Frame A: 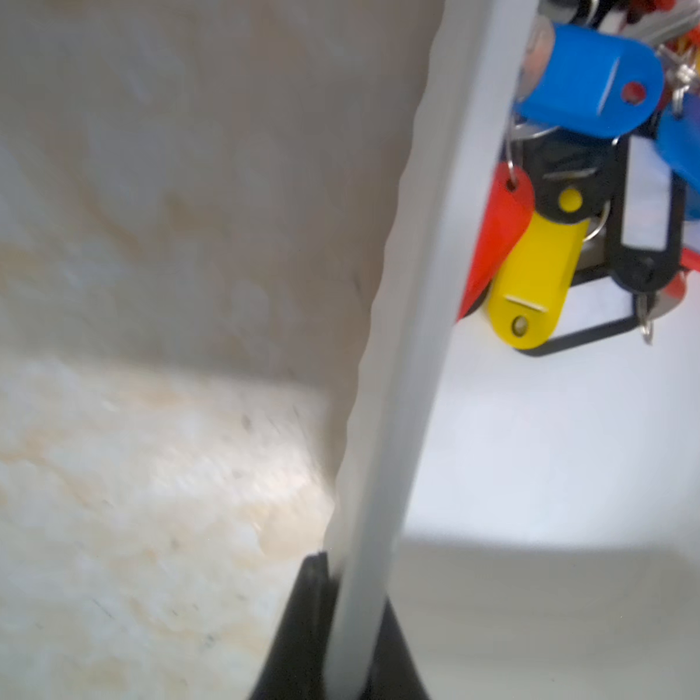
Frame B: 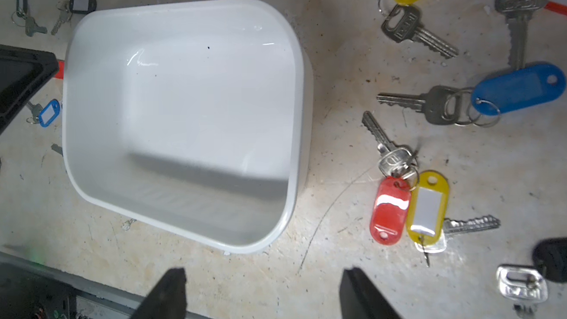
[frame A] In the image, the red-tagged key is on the right.
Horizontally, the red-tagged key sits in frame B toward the right.
